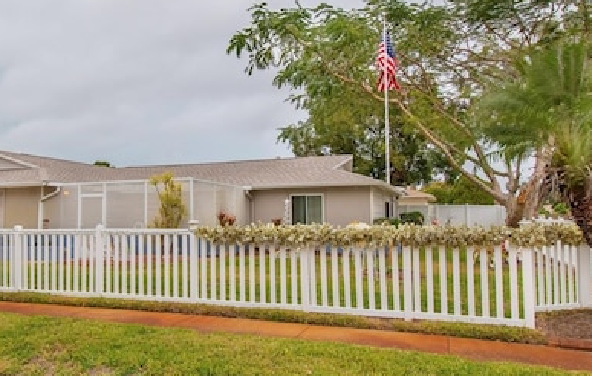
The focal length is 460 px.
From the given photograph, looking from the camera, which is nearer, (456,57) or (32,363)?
(32,363)

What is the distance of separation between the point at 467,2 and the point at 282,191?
9.77 metres

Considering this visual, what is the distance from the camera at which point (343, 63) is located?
499 inches

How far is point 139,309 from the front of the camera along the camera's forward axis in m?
6.62

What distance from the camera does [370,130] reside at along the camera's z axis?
104 feet

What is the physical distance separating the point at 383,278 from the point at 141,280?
3.66 meters

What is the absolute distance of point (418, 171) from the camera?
3358 cm

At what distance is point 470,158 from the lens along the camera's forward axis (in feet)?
43.5

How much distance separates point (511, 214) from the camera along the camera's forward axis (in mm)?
12597

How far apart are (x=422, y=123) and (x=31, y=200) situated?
50.2ft

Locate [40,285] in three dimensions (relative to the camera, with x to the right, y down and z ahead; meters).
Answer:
(-4.41, 1.68, 7.41)

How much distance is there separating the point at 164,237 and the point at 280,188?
11867mm

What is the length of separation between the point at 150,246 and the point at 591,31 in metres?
10.5

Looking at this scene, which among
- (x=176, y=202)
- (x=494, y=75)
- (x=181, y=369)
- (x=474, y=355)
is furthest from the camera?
(x=176, y=202)

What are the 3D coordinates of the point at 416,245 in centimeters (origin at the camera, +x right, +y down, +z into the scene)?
(149, 73, 608)

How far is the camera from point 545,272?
6914 millimetres

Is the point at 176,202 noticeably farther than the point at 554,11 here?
Yes

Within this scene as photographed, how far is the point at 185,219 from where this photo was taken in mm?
15321

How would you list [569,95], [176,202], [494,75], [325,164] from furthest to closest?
1. [325,164]
2. [176,202]
3. [494,75]
4. [569,95]

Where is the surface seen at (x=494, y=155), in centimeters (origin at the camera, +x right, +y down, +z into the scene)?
(349, -58, 881)

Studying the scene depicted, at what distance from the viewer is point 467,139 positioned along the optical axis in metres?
12.7

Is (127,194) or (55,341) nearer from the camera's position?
(55,341)

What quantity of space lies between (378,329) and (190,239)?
2.96 meters
